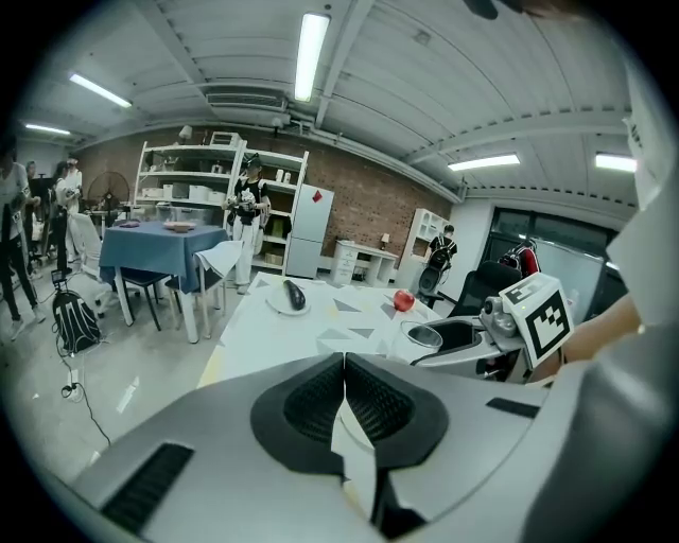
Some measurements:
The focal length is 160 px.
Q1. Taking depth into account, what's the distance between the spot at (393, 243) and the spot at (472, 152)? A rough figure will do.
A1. 2.4 m.

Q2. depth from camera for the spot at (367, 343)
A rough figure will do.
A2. 0.4 m.

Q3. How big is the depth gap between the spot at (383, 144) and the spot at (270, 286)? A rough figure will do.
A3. 2.1 m.

